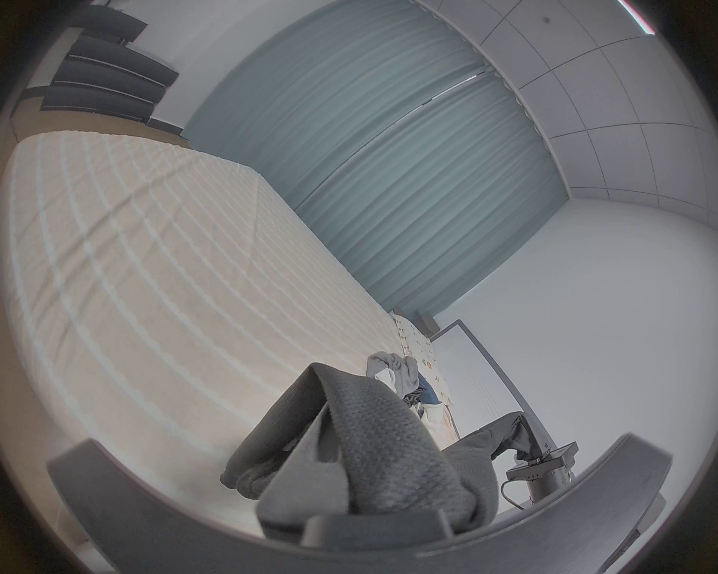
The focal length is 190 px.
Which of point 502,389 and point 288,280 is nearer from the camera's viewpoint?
point 288,280

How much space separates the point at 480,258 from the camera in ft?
5.739

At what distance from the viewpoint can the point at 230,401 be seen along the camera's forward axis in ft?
0.817

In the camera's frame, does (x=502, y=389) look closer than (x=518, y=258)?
Yes

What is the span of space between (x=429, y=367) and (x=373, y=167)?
1574mm

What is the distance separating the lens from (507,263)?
169.4 centimetres

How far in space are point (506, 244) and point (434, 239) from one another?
84.0 cm

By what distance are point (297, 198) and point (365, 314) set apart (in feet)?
3.875

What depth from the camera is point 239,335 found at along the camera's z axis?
1.149ft

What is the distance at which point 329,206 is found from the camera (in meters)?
1.596

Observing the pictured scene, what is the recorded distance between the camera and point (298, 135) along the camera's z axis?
4.505 feet

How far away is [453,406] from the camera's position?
1.052 m

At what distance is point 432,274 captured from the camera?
181.4 cm

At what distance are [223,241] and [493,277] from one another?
2140 mm

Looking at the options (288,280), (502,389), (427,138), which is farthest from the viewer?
(427,138)

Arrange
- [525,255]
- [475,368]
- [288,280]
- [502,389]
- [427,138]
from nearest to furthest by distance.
[288,280] → [502,389] → [475,368] → [427,138] → [525,255]

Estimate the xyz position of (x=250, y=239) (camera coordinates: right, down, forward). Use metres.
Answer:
(-0.369, -0.161, 0.601)

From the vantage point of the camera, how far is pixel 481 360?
45.93 inches

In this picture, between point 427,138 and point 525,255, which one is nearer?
point 427,138

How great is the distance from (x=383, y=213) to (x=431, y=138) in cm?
81.5

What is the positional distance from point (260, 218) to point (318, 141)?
112.5 centimetres

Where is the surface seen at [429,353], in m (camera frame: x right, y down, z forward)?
(0.540, 0.509, 1.382)

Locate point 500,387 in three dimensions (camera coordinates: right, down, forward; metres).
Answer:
(0.857, 0.610, 0.921)
